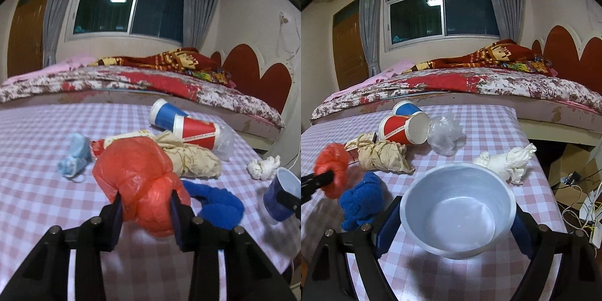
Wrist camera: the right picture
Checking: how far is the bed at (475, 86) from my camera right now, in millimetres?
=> That's 487 mm.
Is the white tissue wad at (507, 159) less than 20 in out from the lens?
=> yes
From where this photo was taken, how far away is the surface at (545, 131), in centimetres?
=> Depth: 55.0 cm.
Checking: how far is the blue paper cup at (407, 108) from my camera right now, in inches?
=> 12.3 in.
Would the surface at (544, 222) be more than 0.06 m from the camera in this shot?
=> yes
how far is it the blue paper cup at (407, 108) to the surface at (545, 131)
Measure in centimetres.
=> It's about 58.8 cm.
